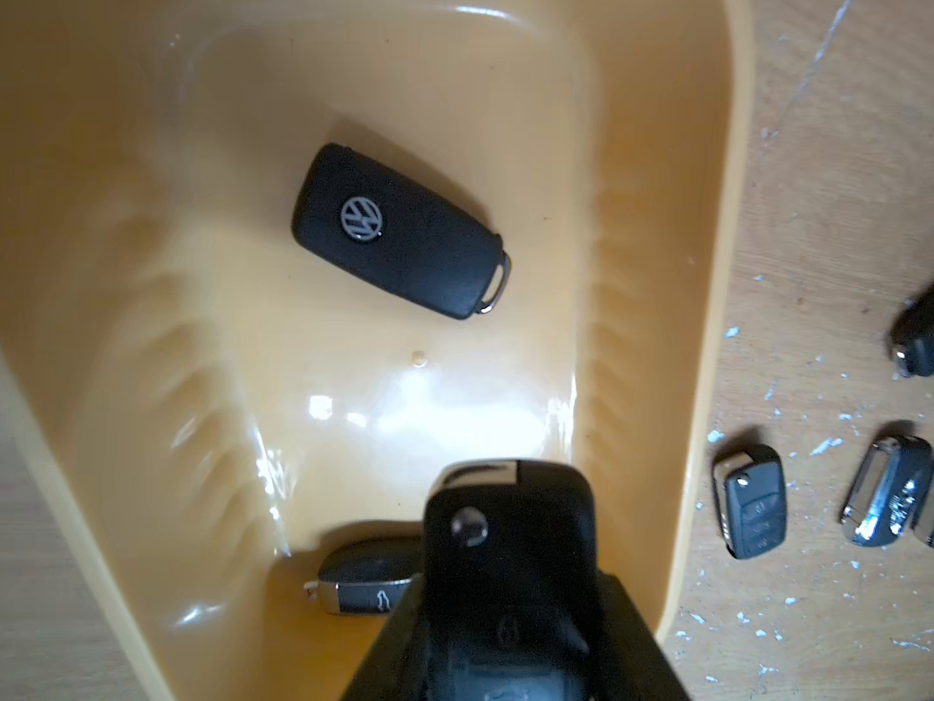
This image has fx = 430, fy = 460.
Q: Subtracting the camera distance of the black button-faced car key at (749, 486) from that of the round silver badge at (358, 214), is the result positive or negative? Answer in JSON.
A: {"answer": "negative"}
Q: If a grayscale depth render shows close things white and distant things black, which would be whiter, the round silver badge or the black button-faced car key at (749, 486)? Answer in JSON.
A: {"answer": "the round silver badge"}
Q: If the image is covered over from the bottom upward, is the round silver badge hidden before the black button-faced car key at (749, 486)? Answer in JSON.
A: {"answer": "no"}
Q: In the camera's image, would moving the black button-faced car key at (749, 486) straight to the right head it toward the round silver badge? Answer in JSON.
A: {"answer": "no"}
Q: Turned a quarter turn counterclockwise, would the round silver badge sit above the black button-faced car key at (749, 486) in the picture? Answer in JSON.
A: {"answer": "no"}
